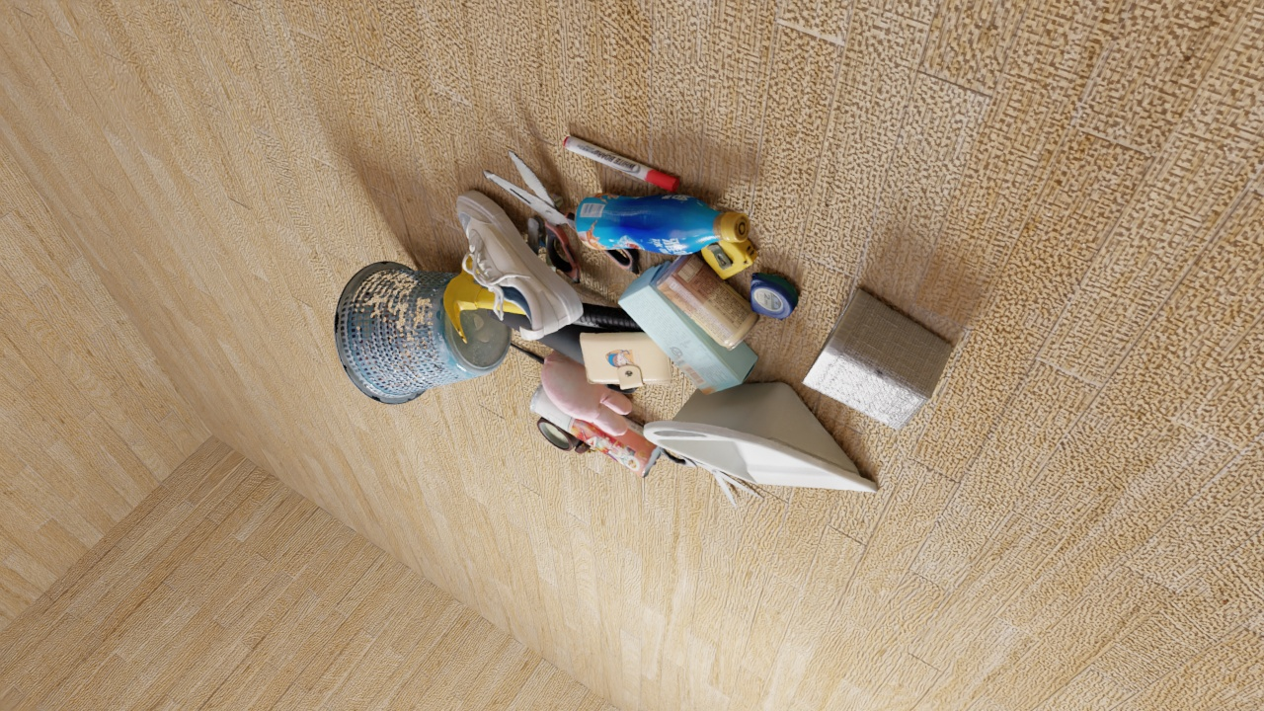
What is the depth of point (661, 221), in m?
0.954
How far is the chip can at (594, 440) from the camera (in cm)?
142.4
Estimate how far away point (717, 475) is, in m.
1.355
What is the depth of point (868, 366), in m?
0.888
